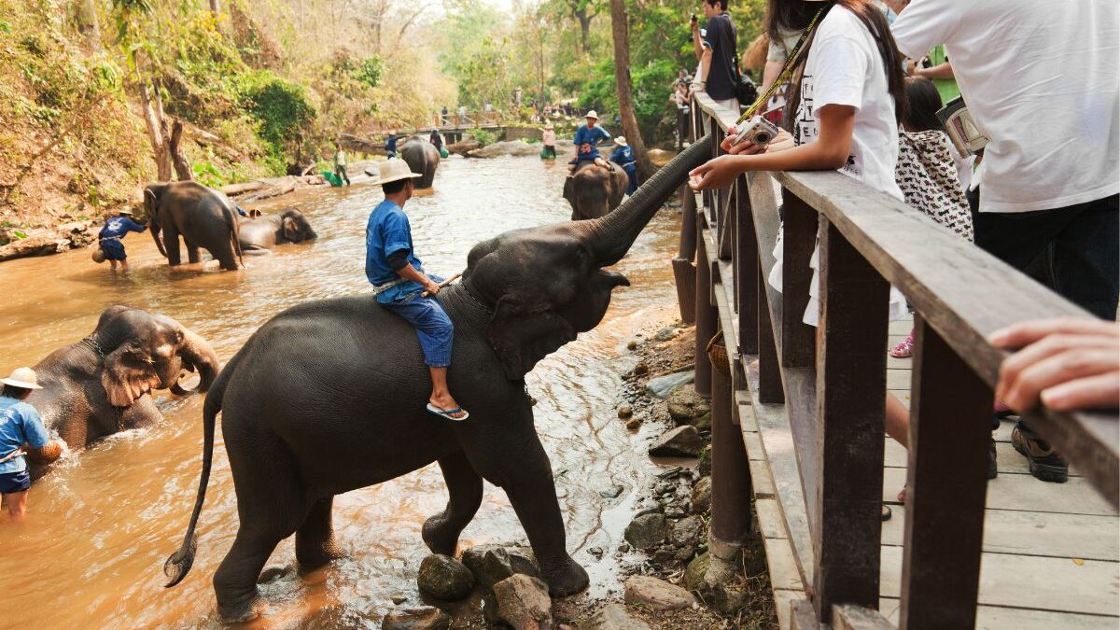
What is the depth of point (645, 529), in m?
5.230
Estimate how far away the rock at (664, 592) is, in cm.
443.4
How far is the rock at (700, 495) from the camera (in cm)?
558.6
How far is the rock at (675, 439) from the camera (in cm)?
637.9
